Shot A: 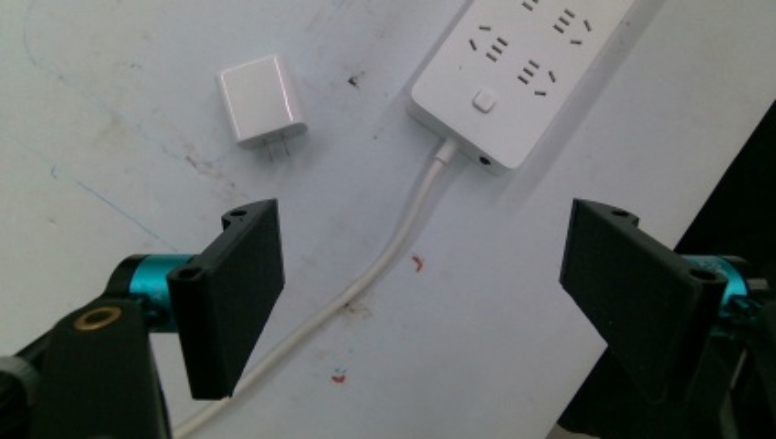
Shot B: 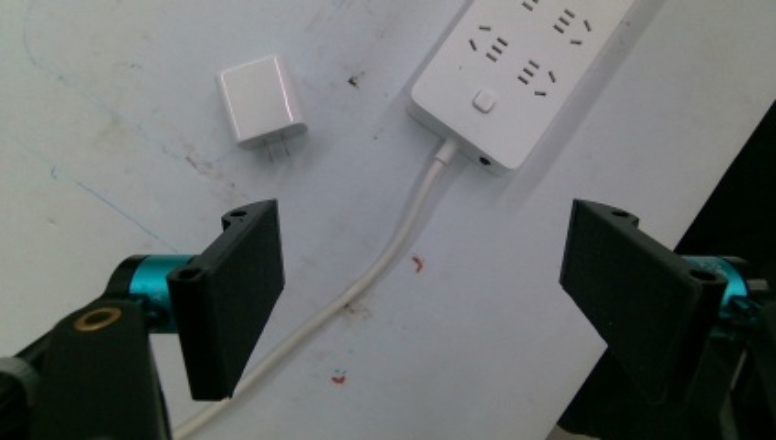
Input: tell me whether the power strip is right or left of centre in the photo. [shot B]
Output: right
